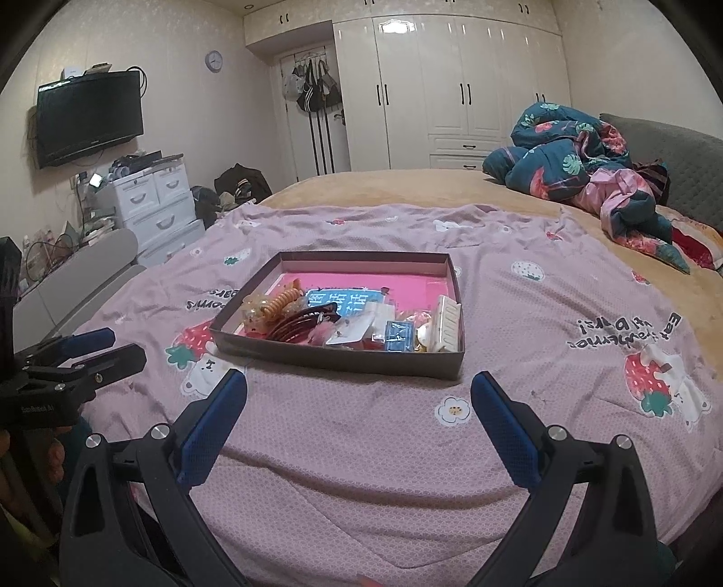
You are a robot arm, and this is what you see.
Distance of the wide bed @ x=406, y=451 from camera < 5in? no
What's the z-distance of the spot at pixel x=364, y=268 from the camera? about 18.7in
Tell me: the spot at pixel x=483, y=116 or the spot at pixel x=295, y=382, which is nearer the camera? the spot at pixel x=295, y=382
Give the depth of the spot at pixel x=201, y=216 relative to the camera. about 60.9in
